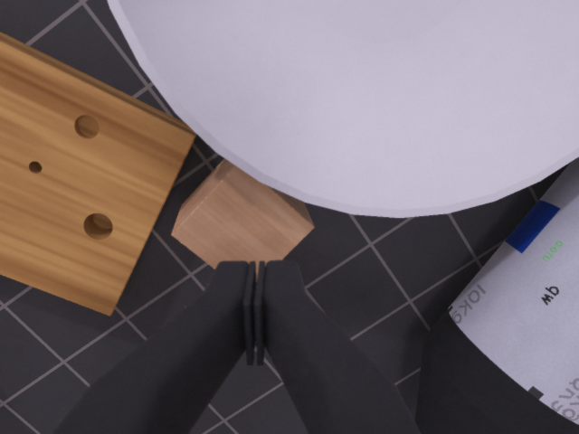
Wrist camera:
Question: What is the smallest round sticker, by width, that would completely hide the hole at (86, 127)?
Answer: Around 0.9 centimetres.

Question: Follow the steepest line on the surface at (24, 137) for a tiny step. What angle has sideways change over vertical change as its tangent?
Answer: Around 90 deg.

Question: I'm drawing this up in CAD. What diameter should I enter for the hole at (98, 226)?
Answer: Around 1.1 centimetres.

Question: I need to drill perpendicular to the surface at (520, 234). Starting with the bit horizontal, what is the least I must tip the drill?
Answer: Around 15 deg.

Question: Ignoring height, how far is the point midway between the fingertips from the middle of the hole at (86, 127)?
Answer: Around 7.0 centimetres.

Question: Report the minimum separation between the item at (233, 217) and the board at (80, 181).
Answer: Around 0.7 centimetres.

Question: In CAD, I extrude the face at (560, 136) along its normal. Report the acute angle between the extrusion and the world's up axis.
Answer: Around 69 deg.

